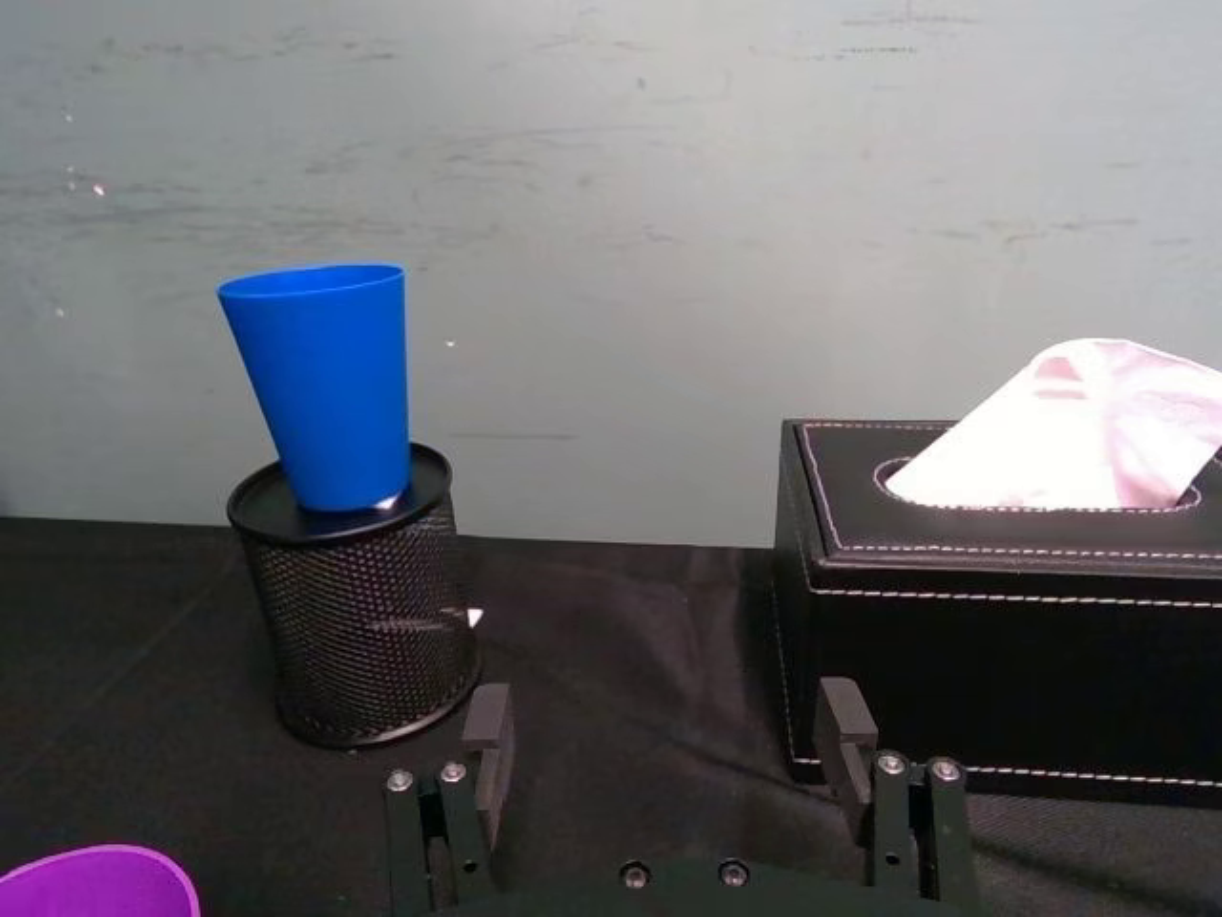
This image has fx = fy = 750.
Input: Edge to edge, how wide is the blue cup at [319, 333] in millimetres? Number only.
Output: 51
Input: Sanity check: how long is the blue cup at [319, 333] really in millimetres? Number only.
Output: 94
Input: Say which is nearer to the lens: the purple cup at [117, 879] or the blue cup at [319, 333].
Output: purple cup
